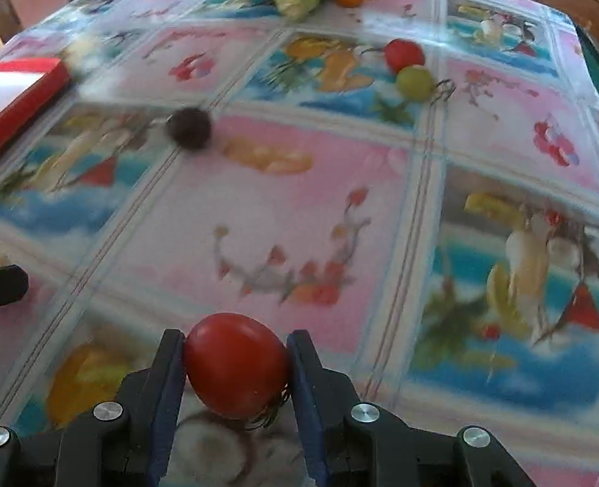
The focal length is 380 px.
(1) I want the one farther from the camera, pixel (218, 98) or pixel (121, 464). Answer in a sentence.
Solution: Pixel (218, 98) is further.
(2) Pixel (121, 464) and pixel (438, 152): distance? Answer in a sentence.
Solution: I get 216 millimetres.
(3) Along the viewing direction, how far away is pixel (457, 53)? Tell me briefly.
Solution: Estimated at 291 millimetres.
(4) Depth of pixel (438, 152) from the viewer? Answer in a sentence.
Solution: It's about 212 millimetres away.
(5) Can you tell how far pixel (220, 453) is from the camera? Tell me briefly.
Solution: Around 123 millimetres.
